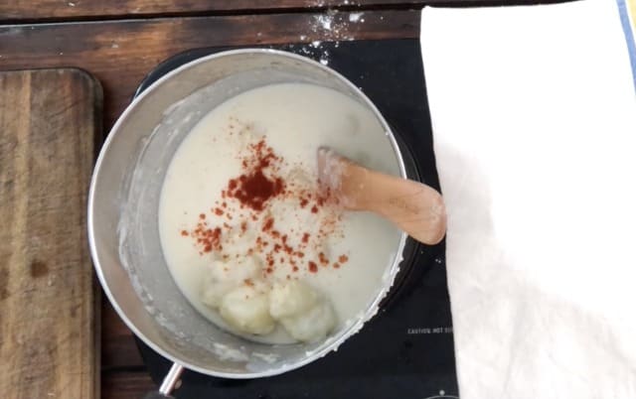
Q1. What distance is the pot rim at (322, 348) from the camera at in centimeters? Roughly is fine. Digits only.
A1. 62

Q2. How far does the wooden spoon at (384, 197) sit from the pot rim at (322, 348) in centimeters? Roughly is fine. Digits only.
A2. 10

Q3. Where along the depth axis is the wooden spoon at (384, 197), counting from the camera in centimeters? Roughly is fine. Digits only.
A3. 63

